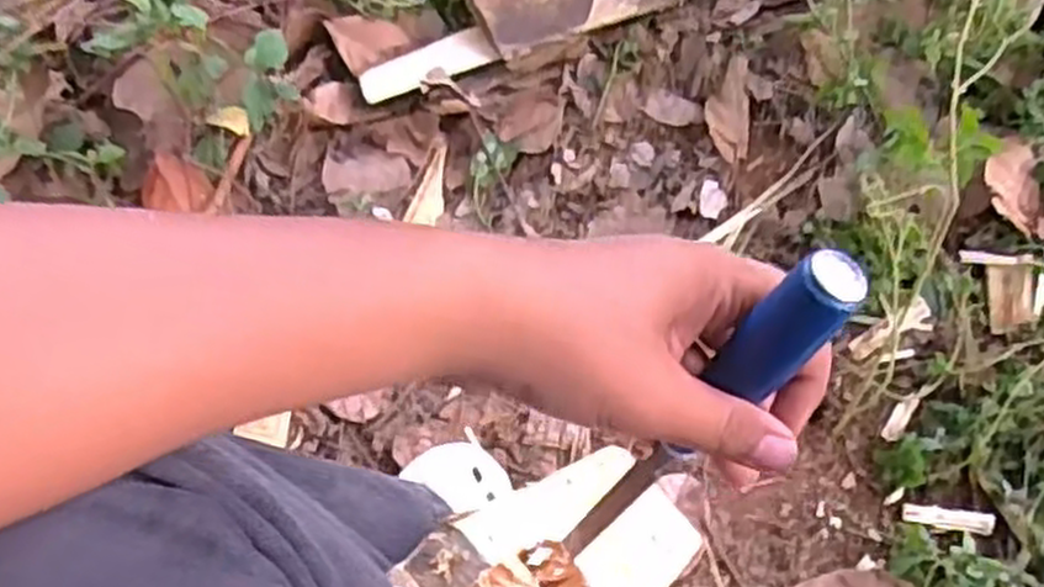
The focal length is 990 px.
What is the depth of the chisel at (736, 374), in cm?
39.4
